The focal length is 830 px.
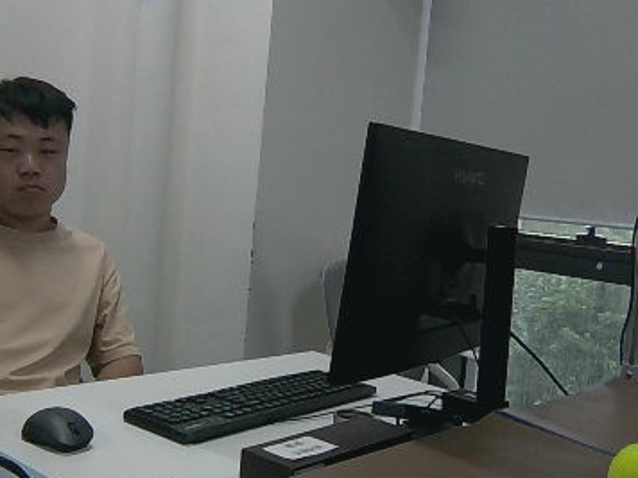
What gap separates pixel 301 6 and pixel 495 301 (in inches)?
59.91

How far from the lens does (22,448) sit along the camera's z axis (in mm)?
1066

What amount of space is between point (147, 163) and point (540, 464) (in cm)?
189.9

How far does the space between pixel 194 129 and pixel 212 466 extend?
5.256ft

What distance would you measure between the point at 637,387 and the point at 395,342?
412mm

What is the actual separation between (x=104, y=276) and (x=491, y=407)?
966 millimetres

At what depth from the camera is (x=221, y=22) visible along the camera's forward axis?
8.038 ft

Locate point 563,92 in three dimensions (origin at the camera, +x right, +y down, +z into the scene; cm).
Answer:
(75.2, -45.2, 254.5)

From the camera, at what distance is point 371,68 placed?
2673 millimetres

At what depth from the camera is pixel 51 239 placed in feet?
5.711

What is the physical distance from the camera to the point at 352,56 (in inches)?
102.41

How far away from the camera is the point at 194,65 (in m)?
2.517

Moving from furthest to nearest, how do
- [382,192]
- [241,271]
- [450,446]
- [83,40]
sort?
[83,40]
[241,271]
[382,192]
[450,446]

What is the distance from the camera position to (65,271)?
1.720 metres

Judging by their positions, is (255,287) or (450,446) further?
(255,287)

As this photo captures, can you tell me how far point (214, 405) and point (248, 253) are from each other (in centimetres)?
116.5

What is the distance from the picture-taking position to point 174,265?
2582 mm

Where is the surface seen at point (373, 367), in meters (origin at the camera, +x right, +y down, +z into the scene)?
(0.069, 0.162, 1.041)

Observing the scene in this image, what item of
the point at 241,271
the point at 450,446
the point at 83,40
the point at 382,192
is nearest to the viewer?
the point at 450,446

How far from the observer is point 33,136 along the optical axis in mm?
1623

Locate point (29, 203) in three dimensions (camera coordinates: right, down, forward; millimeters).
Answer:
(-574, -71, 1666)

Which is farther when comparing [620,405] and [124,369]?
[124,369]

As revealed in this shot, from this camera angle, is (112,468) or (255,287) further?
(255,287)
